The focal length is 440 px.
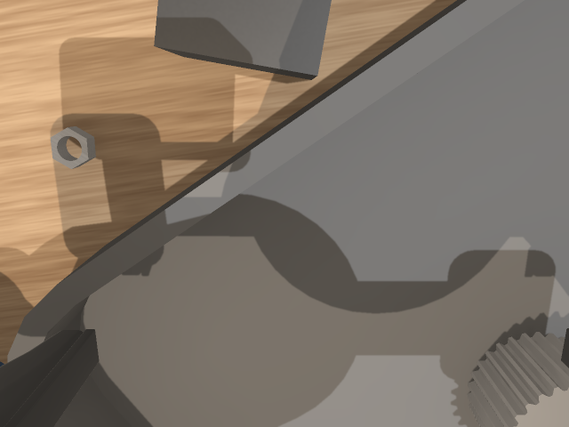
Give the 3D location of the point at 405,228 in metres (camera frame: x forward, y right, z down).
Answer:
(0.125, 0.034, 0.004)

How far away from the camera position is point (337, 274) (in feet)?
0.42

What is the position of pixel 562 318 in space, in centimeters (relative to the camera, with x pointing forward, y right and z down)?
(13.2, 8.2, 3.1)

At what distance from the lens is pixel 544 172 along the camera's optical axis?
121 mm

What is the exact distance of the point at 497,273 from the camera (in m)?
0.13

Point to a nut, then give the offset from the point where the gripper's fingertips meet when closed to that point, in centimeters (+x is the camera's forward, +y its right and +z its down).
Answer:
[62, 150], offset (1.9, -7.1, -4.7)

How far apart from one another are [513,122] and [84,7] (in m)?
0.12

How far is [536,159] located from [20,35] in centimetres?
14.1

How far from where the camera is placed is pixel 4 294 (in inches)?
5.32

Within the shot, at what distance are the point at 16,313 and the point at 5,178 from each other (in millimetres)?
42

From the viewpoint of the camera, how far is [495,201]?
12.3 centimetres

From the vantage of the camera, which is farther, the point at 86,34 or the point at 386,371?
the point at 386,371

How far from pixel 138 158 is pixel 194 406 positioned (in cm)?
7.9

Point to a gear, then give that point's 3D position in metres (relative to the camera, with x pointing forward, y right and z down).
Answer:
(522,384), at (0.119, 0.064, 0.046)

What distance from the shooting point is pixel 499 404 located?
0.400 ft

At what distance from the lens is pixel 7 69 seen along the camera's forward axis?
4.66 inches

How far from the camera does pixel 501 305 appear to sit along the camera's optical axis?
13.1 centimetres
